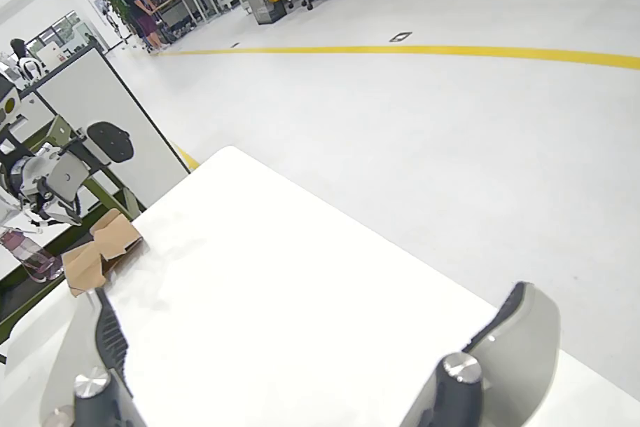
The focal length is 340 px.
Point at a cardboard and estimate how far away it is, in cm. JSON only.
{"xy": [87, 264], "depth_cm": 58.1}
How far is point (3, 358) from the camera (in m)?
0.970
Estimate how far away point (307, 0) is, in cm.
334.8
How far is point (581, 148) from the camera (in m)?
1.076
